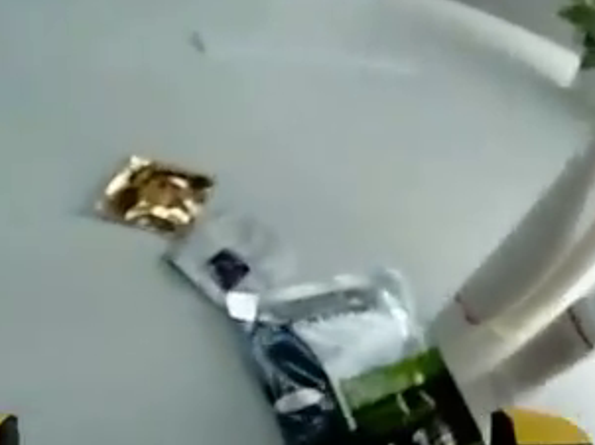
the gold packet span across	6.8 centimeters.
depth order the gold packet vs the dark sachet - farther	The gold packet.
